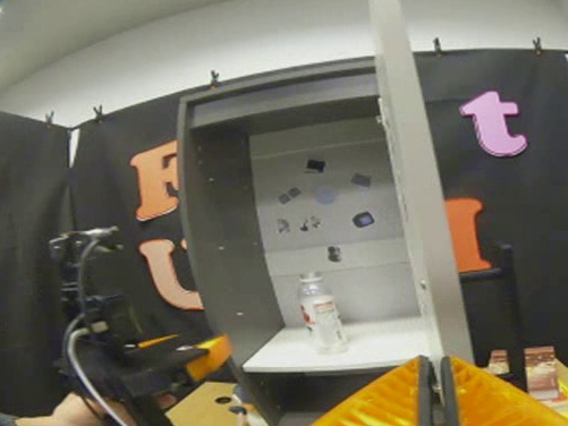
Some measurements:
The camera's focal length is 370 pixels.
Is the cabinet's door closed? No, the cabinet's door is open.
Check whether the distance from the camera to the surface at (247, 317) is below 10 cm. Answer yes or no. no
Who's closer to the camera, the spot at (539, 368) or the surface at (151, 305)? The nearer one is the spot at (539, 368).
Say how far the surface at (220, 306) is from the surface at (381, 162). The distance is about 15.7 cm.
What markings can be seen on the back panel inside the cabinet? The pale back panel has several small dark sticker-like shapes scattered on it.
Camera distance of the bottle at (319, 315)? Around 19.6 cm.
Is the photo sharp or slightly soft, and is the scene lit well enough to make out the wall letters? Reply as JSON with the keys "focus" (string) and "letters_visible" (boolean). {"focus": "slightly soft", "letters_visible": true}
